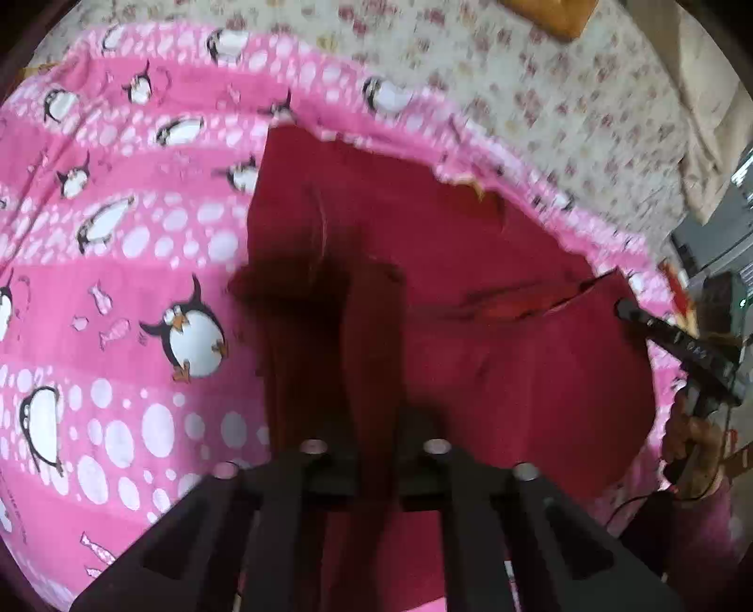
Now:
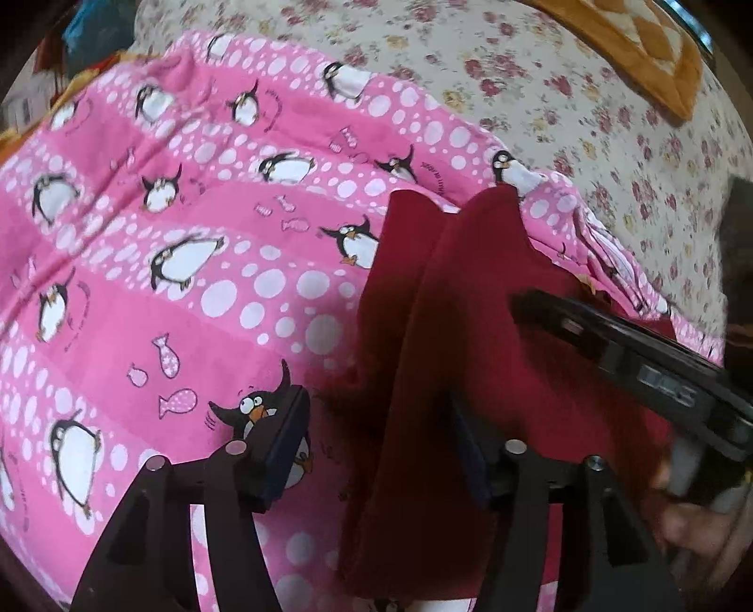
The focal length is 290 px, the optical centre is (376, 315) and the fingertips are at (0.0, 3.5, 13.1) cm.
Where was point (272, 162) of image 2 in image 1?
[167, 129]
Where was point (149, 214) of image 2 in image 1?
[68, 201]
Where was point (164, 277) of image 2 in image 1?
[90, 240]
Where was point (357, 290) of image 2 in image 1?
[246, 209]
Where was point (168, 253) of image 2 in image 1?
[89, 223]
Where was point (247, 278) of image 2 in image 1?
[156, 221]
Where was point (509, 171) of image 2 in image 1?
[380, 95]
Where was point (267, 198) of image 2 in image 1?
[166, 159]
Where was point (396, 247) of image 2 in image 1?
[275, 173]
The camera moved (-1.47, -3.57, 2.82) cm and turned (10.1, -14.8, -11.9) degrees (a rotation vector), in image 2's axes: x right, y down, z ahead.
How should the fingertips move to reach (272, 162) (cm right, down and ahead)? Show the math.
In image 1: (167, 129)
Lens distortion: too large to triangulate
Depth by eye ~ 23.9 cm
Right of the camera ~ -10.1 cm
Down from the camera ~ -14.8 cm
From the fingertips = (right, down, depth) - fingertips = (-10.1, -14.8, 23.9) - (0.0, 3.5, 13.1) = (-10.1, -18.3, 10.8) cm
Between the fingers? no
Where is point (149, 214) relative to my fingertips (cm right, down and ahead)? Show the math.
In image 1: (68, 201)
Lens distortion: too large to triangulate
Depth by eye ~ 17.4 cm
Right of the camera ~ -18.7 cm
Down from the camera ~ -8.3 cm
From the fingertips = (right, down, depth) - fingertips = (-18.7, -8.3, 17.4) - (0.0, 3.5, 13.1) = (-18.7, -11.8, 4.3) cm
Between the fingers? no
